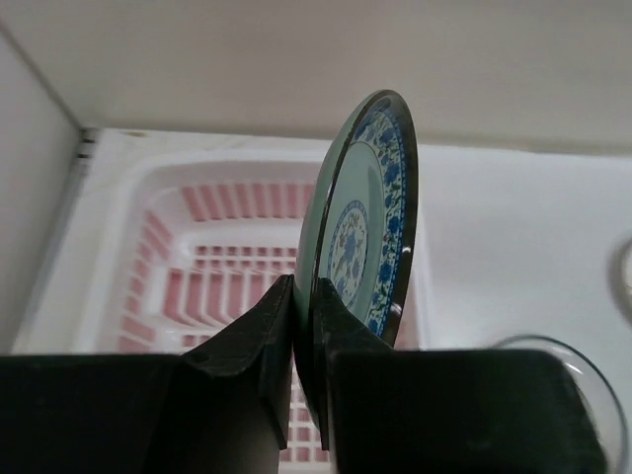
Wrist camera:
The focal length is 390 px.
3D dist pixel (342,191) to pixel (100,229) (centimeters) = 48.2
deeper of pixel (100,229) and pixel (601,27) = pixel (100,229)
shallower of pixel (373,50) and pixel (598,138) = pixel (373,50)
deeper of pixel (69,276) and pixel (87,148) = pixel (87,148)
pixel (87,148) / pixel (598,138) distance (centimeters) = 80.9
point-to-point distance pixel (69,276)–pixel (373,50) (centimeters) = 48.9
